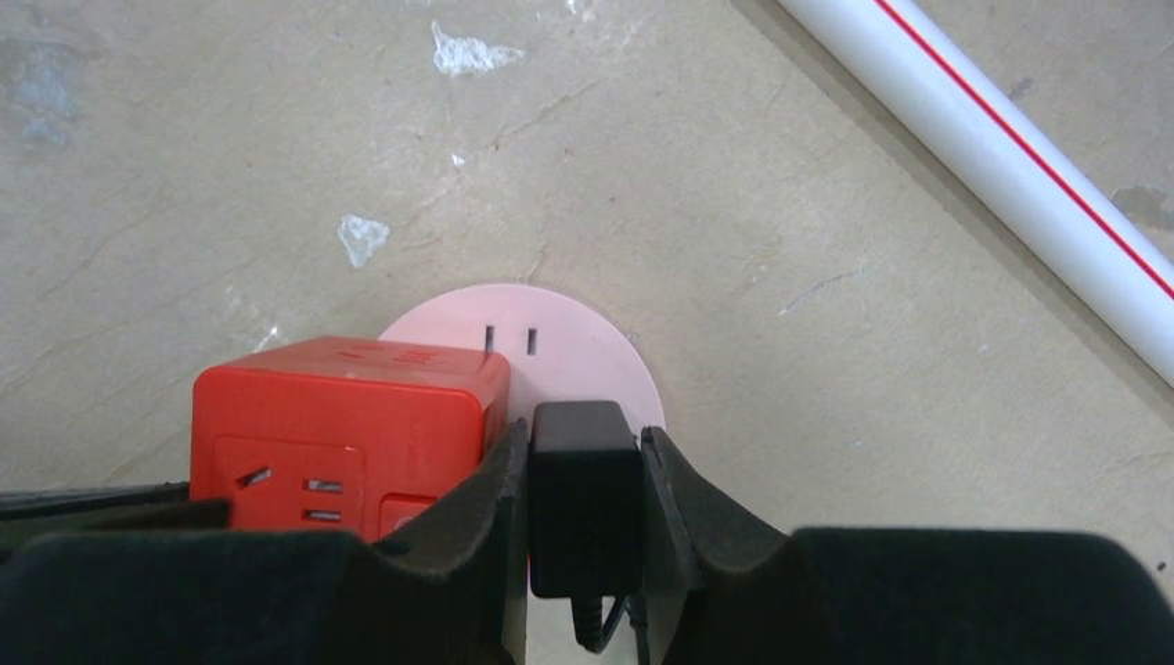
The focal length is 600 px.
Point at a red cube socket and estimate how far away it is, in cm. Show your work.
Pixel: (344, 426)
Opposite edges: (192, 424), (485, 449)
Span in the image = sqrt((485 - 192)**2 + (449 - 424)**2) = 294 px
True span ~ 5.8 cm
Depth = focal length * true span / span in the image = 600 * 5.8 / 294 = 11.8 cm
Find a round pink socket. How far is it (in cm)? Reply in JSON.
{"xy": [572, 356], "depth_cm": 20.8}
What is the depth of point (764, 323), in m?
0.212
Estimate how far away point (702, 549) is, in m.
0.075
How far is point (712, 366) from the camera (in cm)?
21.3
